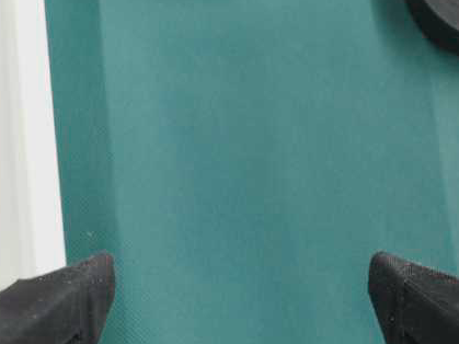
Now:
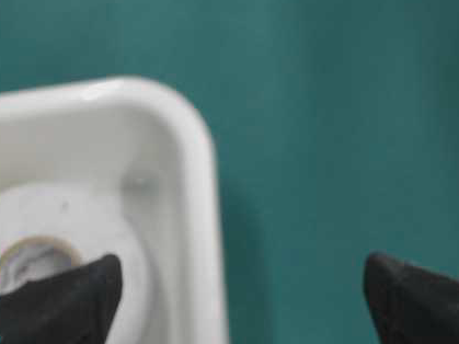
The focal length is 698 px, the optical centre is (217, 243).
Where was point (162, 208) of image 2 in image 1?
out of view
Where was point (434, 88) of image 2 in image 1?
out of view
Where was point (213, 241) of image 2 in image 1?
out of view
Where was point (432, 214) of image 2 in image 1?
out of view
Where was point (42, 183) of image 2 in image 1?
out of view
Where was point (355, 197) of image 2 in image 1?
out of view
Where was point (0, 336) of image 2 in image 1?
on the gripper
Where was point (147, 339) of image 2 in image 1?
out of view
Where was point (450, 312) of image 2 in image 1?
on the gripper
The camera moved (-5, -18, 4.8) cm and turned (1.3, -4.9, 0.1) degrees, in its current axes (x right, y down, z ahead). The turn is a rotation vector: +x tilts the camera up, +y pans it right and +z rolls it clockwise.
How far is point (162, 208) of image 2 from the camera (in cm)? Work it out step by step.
Same point in image 1: out of view, so can't triangulate
Depth by eye: about 26.3 cm
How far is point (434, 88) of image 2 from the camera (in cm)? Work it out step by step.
Same point in image 1: out of view, so can't triangulate
Depth by eye: about 25.9 cm
